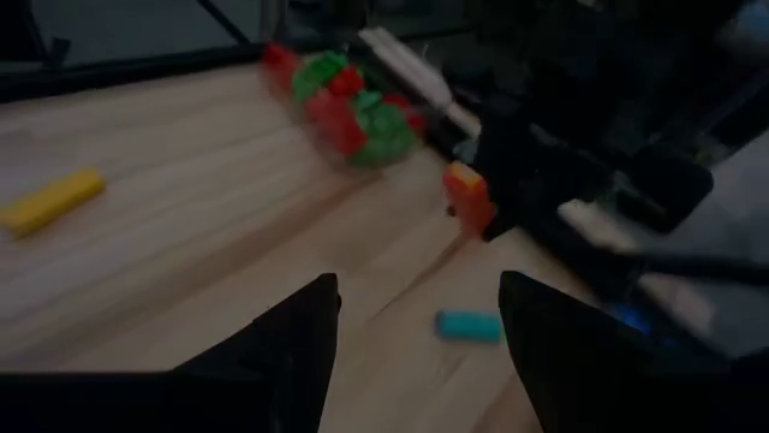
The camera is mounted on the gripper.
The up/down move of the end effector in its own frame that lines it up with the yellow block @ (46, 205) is 4.2 centimeters down.
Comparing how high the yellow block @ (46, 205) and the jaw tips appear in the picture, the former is higher.
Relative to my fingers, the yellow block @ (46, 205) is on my left.
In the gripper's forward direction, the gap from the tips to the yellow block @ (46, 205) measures 20.5 centimeters.
